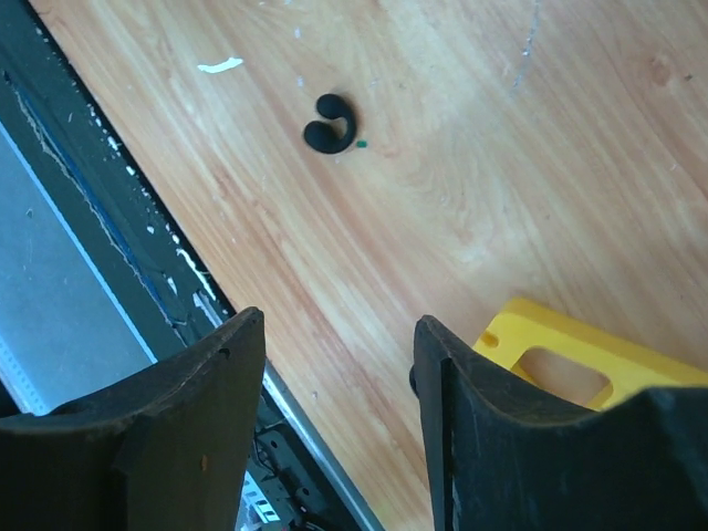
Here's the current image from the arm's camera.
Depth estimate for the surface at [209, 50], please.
About 25.1 cm.

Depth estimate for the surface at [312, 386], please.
About 30.4 cm.

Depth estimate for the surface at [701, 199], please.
About 15.5 cm.

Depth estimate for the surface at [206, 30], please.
About 24.8 cm.

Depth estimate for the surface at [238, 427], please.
About 10.9 cm.

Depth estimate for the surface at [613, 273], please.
About 17.8 cm.

